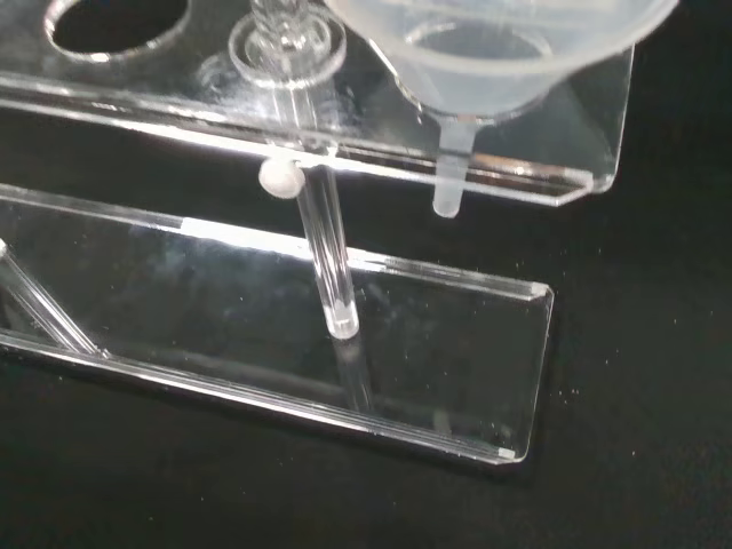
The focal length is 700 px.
Q: Please determine how far apart the spot at (128,165) and the spot at (355,522) are.
A: 261 mm
B: 69 mm
C: 35 mm
D: 134 mm
A: A: 261 mm
Q: Checking: how far is the spot at (629,166) from my camera right now?
A: 261 mm
B: 407 mm
A: B: 407 mm
Q: How far is the spot at (349,423) from the spot at (225,396)?
A: 519 mm
B: 255 mm
C: 62 mm
D: 126 mm
A: C: 62 mm
Q: Measure the spot at (522,531) to the spot at (363,267), straight line.
A: 268 mm
B: 152 mm
A: B: 152 mm
